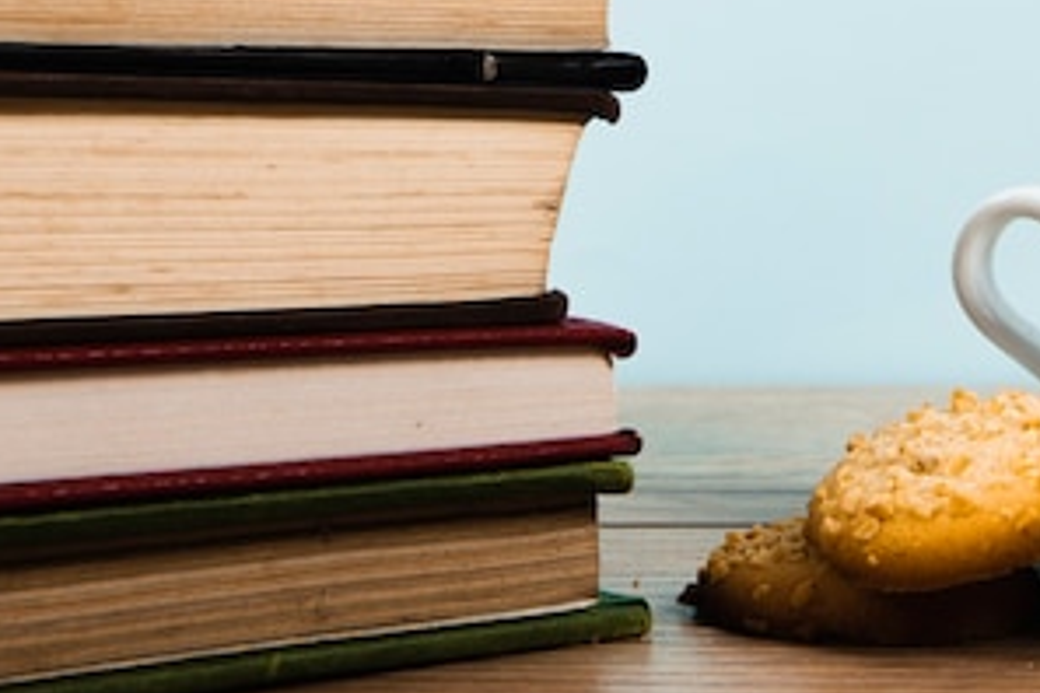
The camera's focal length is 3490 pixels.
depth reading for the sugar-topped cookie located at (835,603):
26.4 inches
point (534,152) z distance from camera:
26.0 inches
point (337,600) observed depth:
25.3 inches
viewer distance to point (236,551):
24.9 inches
